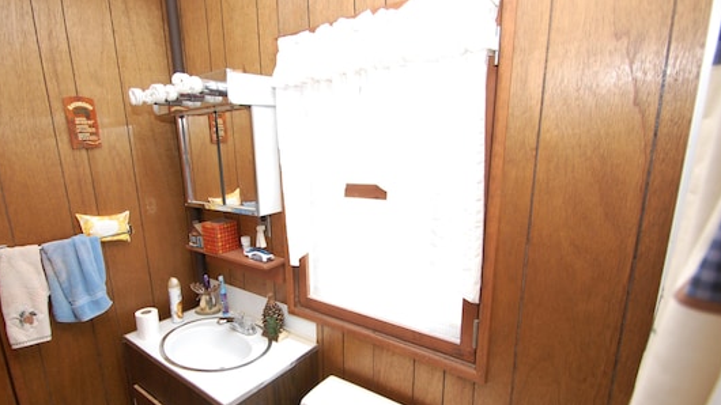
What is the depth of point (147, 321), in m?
1.623
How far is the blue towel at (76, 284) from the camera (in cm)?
150.2
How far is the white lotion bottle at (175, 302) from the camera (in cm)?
178.9
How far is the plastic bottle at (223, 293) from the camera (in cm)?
177.1
